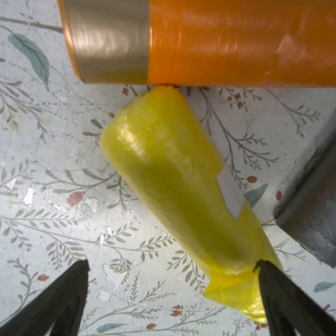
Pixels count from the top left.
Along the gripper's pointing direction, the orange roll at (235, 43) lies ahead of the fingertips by 2.9 cm.
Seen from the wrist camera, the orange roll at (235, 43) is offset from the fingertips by 2.4 cm right.
